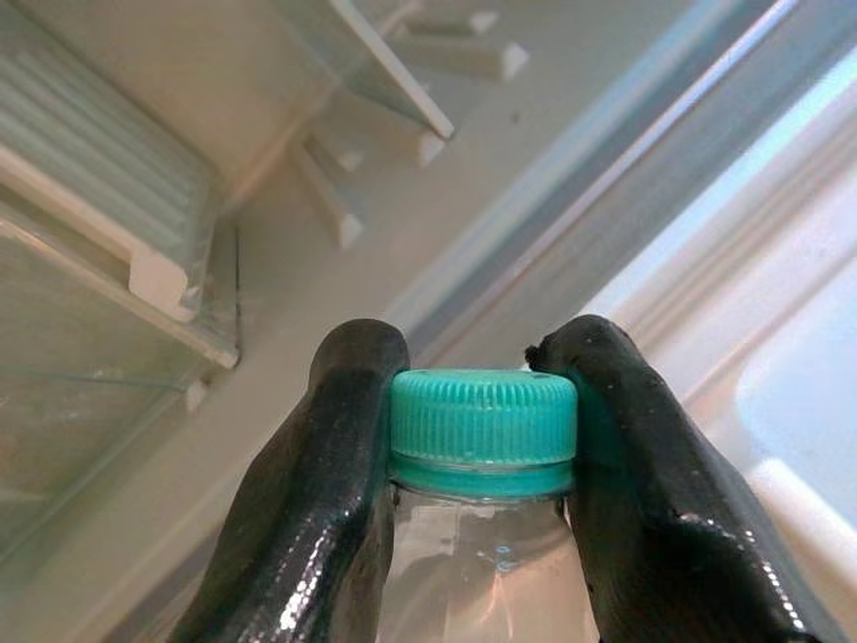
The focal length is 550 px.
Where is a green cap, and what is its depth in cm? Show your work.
Position in the image: (477, 434)
Endpoints: (393, 434), (575, 434)
Apparent size = 575 − 393 = 182 px
Physical size ≈ 2.6 cm
Depth = focal length × physical size ÷ apparent size = 550 × 2.6 ÷ 182 = 7.9 cm
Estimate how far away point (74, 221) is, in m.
0.235
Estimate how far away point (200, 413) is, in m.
0.274
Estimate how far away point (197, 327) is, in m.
0.276
